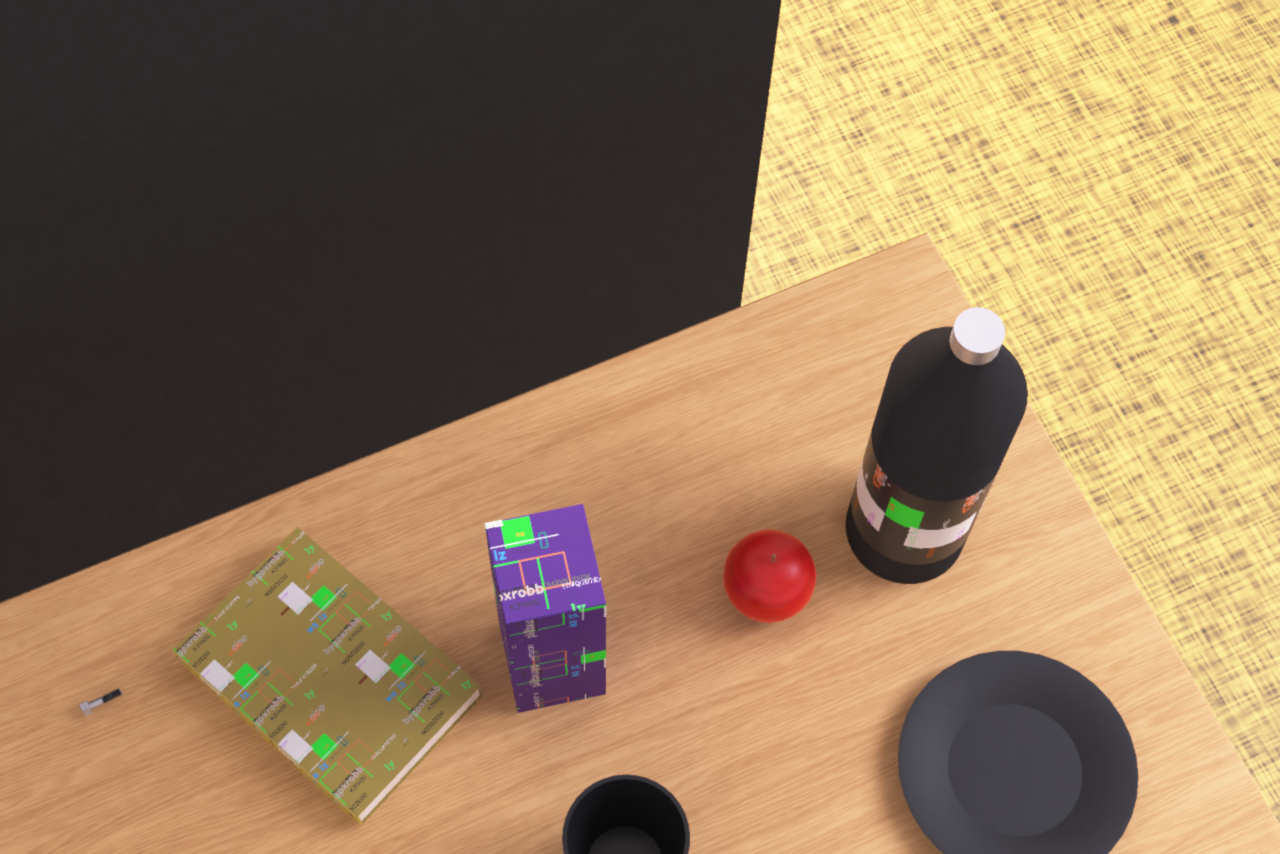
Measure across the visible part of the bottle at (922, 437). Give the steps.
Actual span ≈ 8.6 cm
Edges: (875, 416), (997, 472)
Span in pixels = √((997 − 875)² + (472 − 416)²) = 134 px
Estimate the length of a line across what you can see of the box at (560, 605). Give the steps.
Actual span ≈ 6.6 cm
Edges: (498, 618), (604, 597)
Span in pixels = √((604 − 498)² + (618 − 597)²) = 108 px
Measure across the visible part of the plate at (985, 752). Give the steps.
Actual span ≈ 16.4 cm
Edges: (898, 752), (1135, 752)
Span in pixels = 1135 − 898 = 237 px
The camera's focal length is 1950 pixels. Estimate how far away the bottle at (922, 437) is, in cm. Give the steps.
Depth = focal length × actual span ÷ span in pixels = 1950 × 8.6 ÷ 134 = 125.1 cm
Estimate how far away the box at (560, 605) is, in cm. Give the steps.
Depth = focal length × actual span ÷ span in pixels = 1950 × 6.6 ÷ 108 = 119.2 cm
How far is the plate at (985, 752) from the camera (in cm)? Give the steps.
Depth = focal length × actual span ÷ span in pixels = 1950 × 16.4 ÷ 237 = 134.9 cm
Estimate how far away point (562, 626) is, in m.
1.221
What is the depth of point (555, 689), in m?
1.335
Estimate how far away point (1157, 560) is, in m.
2.151
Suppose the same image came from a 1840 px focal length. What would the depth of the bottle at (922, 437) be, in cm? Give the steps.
Depth = focal length × actual span ÷ span in pixels = 1840 × 8.6 ÷ 134 = 118.1 cm
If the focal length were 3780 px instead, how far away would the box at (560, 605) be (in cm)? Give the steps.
Depth = focal length × actual span ÷ span in pixels = 3780 × 6.6 ÷ 108 = 231.0 cm
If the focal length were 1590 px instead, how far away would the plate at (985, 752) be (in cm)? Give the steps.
Depth = focal length × actual span ÷ span in pixels = 1590 × 16.4 ÷ 237 = 110.0 cm
